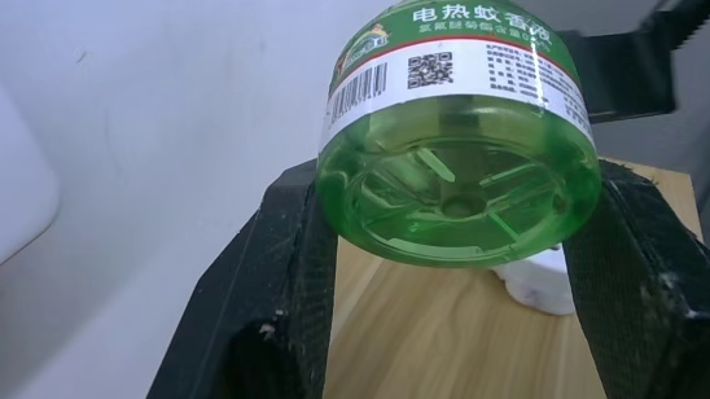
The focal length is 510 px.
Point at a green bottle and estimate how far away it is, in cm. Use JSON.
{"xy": [459, 161], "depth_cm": 7.1}
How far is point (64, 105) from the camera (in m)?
0.177
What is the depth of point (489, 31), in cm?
7.2
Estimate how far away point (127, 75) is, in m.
0.199
